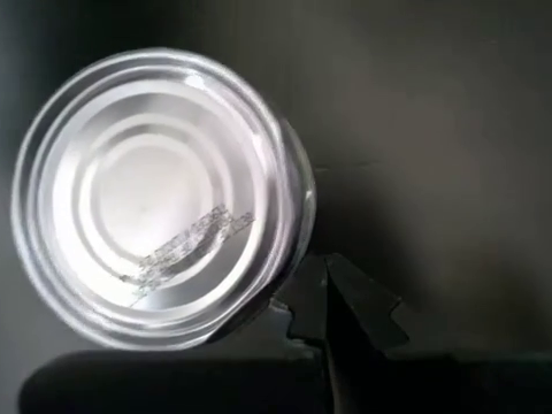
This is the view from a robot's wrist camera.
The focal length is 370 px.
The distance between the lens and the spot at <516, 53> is 11.5 centimetres.
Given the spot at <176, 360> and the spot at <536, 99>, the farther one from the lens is the spot at <536, 99>.
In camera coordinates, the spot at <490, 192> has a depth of 11.6 centimetres.
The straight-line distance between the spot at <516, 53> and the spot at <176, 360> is 13.5 centimetres.
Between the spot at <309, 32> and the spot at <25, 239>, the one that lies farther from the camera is the spot at <309, 32>.
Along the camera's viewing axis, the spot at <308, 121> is 12.9 centimetres out.
